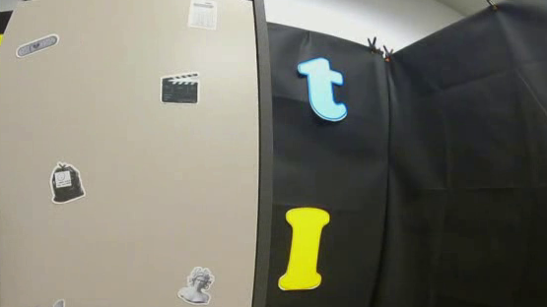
Operator: Quick one: the surface at (459, 188) nearer the lens than the surface at (162, 58)? Reply YES or NO.
Robot: NO.
Operator: Quick one: the surface at (435, 56) nearer the lens than the surface at (118, 68)? Reply YES or NO.
Robot: NO.
Operator: Quick one: the surface at (187, 240) nearer the lens than the surface at (409, 289)? Reply YES or NO.
Robot: YES.
